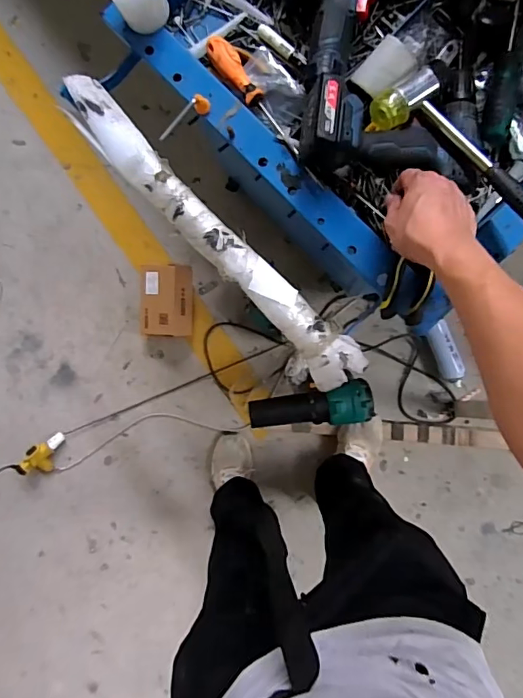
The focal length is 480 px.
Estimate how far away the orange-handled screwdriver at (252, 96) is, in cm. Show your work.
Edge pixels: (206, 45), (297, 141)
Real size across the line of sight ≈ 16.8 cm
Apparent size = √((297 − 206)² + (141 − 45)²) = 132 px
Distance from the camera = focal length × real size / apparent size = 480 × 16.8 / 132 = 61.1 cm
